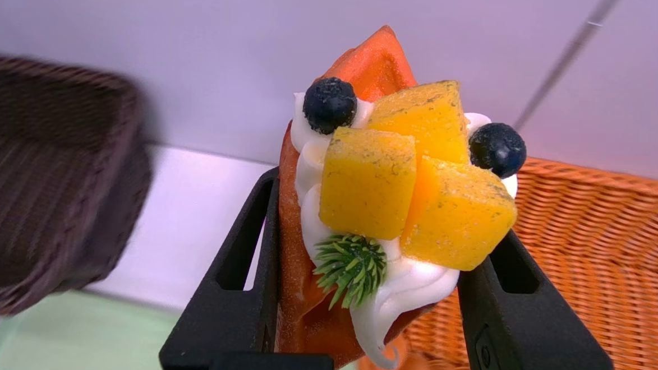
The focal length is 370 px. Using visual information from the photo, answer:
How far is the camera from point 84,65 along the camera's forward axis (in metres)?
0.308

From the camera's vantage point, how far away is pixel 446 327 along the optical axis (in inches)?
11.68

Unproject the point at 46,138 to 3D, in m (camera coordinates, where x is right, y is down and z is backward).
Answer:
(-0.297, -0.049, -0.381)

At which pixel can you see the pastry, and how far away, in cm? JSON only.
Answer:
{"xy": [383, 214], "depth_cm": 7.9}

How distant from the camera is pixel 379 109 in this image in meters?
0.094

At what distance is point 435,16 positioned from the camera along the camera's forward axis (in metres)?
0.203

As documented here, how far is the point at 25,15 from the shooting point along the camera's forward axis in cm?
27.2

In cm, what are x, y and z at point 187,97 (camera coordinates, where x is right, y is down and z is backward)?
(-12.3, -7.6, -31.7)

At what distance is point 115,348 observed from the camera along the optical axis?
29.9 cm

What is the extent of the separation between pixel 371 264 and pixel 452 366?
0.769 ft

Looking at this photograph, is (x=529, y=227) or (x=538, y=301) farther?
(x=529, y=227)

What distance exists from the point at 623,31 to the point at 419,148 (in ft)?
0.595

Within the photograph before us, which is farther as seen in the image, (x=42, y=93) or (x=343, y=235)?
(x=42, y=93)

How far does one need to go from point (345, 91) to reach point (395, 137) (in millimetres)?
20

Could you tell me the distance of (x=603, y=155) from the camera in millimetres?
272

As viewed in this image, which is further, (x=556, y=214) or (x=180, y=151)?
(x=180, y=151)

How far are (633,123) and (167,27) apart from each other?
0.319 meters

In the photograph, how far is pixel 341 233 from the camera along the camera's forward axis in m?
0.086
